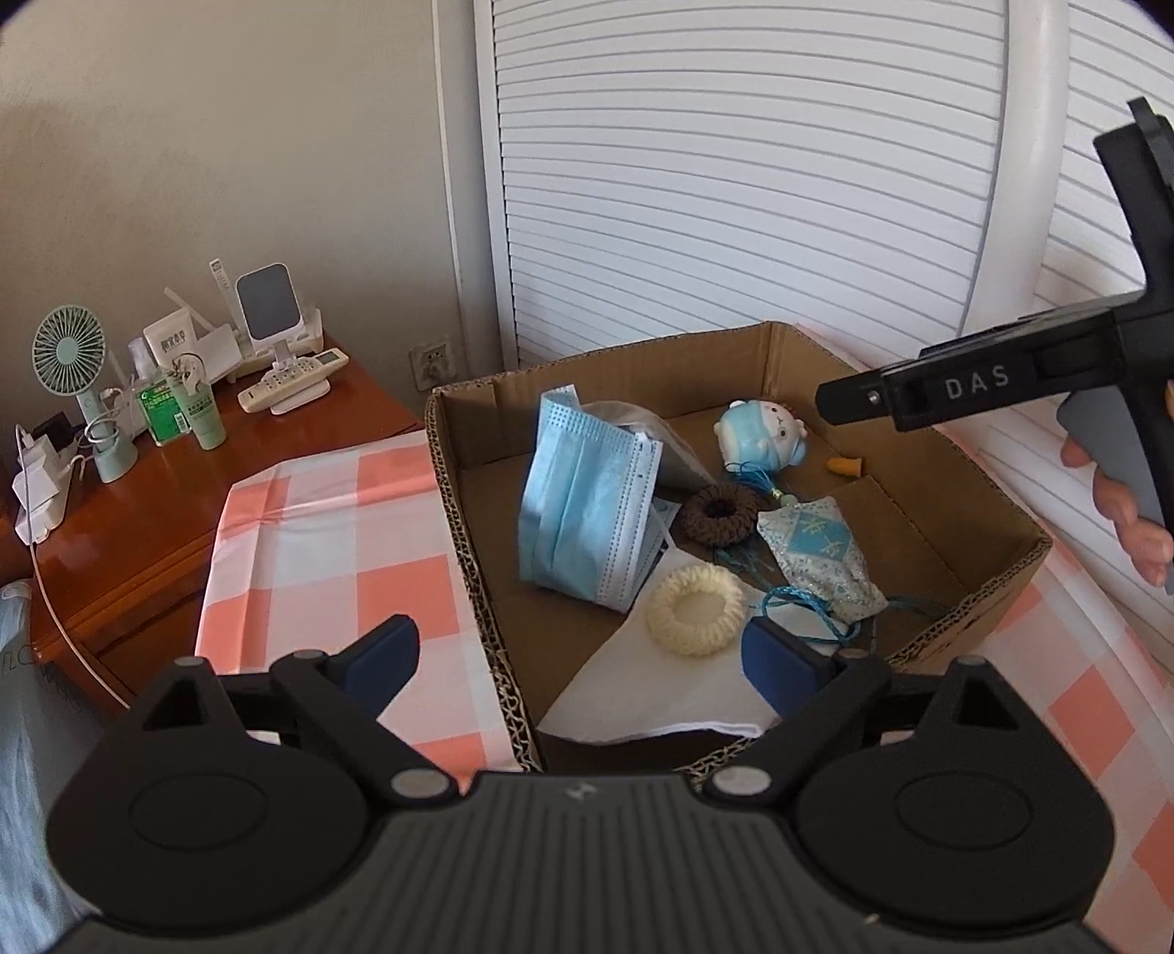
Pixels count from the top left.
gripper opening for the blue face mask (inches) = 2.4
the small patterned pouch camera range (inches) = 9.5
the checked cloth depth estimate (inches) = 12.0
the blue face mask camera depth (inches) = 10.0
